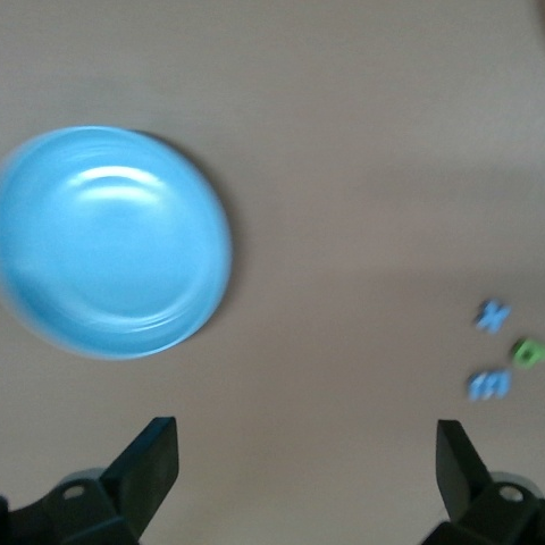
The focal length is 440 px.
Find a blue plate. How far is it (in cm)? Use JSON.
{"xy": [107, 246], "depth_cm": 38.7}
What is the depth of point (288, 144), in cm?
37.6
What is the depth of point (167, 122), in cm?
36.6
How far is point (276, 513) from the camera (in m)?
0.481
